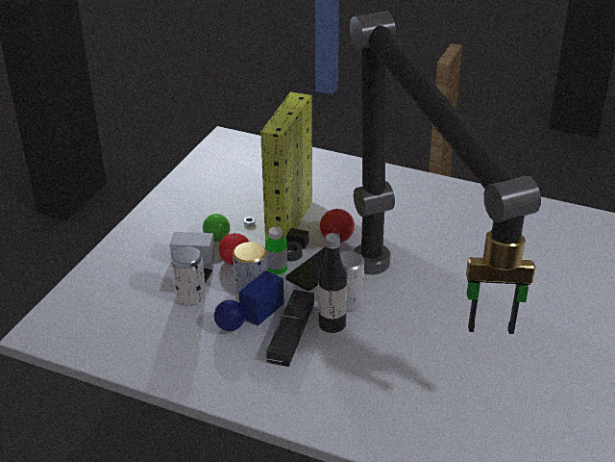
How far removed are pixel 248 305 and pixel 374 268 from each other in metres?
0.320

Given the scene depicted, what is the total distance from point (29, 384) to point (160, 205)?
102.7 cm

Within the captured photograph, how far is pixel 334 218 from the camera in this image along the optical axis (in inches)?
89.01

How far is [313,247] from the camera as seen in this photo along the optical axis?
2291mm

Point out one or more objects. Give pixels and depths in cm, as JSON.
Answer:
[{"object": "box", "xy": [290, 328], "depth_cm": 201.0}, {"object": "ball", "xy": [229, 315], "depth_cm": 201.2}]

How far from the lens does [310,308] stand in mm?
2093

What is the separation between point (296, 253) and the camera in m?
2.242

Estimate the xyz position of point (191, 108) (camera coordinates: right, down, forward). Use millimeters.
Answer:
(-554, -586, 4596)

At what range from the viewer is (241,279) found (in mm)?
2107

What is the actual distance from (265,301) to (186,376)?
0.239 meters

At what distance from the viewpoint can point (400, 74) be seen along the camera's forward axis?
71.74 inches

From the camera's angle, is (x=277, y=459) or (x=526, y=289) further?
(x=277, y=459)

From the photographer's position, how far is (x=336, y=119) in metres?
4.493

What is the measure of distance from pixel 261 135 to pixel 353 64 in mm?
2906

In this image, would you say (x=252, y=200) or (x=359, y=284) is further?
(x=252, y=200)

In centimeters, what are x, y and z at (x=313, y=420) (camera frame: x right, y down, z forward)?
(1.2, 36.3, 184.8)

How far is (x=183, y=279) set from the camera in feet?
6.808

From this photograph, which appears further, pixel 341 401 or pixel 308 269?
pixel 308 269
